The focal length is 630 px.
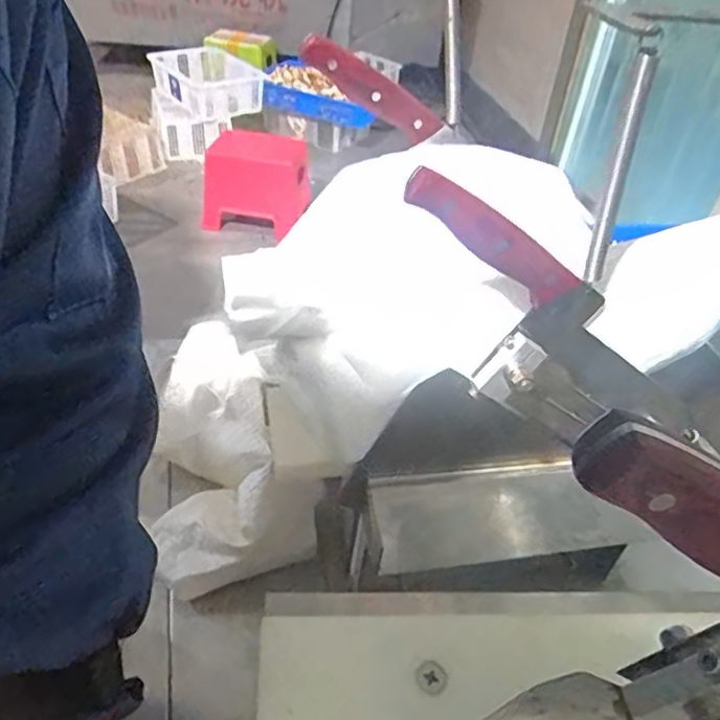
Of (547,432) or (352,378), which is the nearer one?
(352,378)

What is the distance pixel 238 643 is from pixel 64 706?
0.26 metres

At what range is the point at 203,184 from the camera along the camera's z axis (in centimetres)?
231.4

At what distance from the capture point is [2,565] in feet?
0.92

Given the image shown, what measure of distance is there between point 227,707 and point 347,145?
8.187 ft

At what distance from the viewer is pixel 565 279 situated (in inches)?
15.30

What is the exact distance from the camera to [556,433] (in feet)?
1.54

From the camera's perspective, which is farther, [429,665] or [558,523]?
[558,523]

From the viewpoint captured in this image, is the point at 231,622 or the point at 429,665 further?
the point at 231,622

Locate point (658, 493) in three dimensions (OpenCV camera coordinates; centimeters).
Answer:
(7.6, 3.4, 16.1)

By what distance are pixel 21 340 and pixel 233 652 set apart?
0.36 meters

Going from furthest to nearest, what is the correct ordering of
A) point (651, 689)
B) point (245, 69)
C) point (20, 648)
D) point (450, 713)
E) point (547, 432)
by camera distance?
1. point (245, 69)
2. point (547, 432)
3. point (450, 713)
4. point (20, 648)
5. point (651, 689)

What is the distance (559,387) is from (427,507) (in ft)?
0.42

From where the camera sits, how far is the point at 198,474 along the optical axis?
2.100 ft

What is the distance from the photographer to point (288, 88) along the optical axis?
8.486 feet

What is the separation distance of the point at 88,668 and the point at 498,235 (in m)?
0.31

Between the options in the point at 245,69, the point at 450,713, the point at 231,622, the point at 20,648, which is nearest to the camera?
the point at 20,648

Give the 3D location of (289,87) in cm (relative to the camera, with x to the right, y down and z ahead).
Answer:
(-28.9, -111.5, 258.8)

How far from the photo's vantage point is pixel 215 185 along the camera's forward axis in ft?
7.51

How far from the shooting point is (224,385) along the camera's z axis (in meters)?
0.69

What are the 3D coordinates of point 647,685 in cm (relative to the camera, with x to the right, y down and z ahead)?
(10.8, 12.3, 23.8)

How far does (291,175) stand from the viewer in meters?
2.24

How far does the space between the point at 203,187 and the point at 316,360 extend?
80.90 inches
